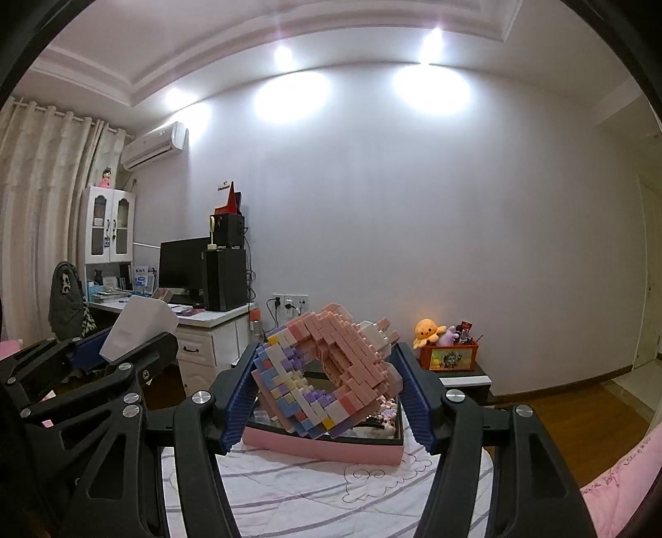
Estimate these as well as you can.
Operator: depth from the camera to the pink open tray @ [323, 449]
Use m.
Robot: 0.346
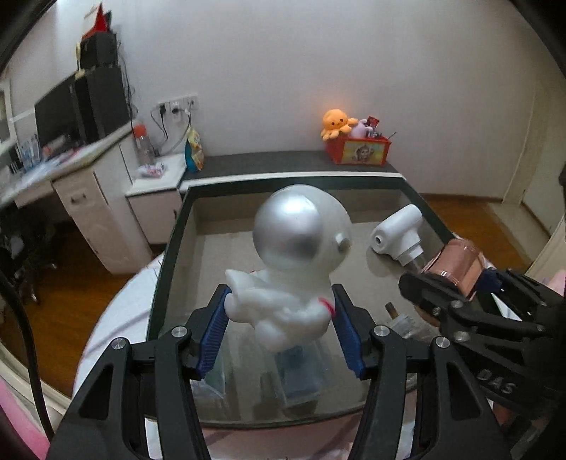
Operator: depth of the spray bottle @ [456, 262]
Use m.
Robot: 0.095
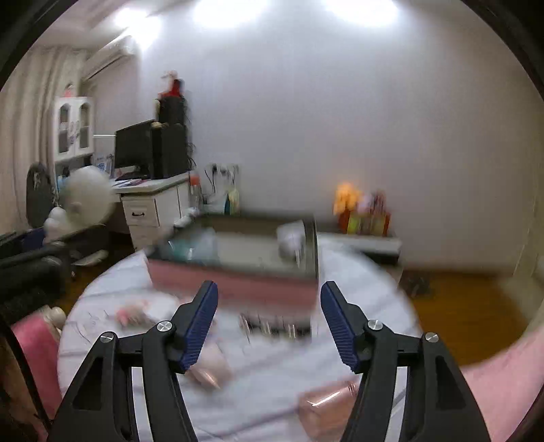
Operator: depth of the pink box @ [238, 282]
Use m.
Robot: 0.278
